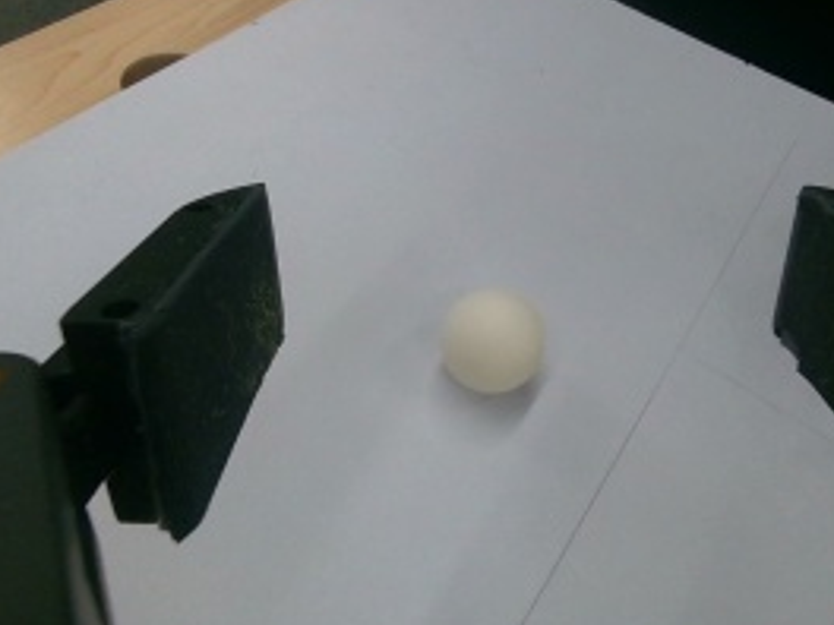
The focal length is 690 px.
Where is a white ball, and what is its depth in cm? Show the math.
Position in the image: (494, 323)
Edges: (492, 291), (492, 392)
Size in the image = 392 - 291 = 101 px
True size ≈ 3.8 cm
Distance from the camera = focal length × true size / size in the image = 690 × 3.8 / 101 = 26.0 cm
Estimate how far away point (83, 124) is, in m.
0.332
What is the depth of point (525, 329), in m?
0.254
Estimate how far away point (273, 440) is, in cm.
24.8
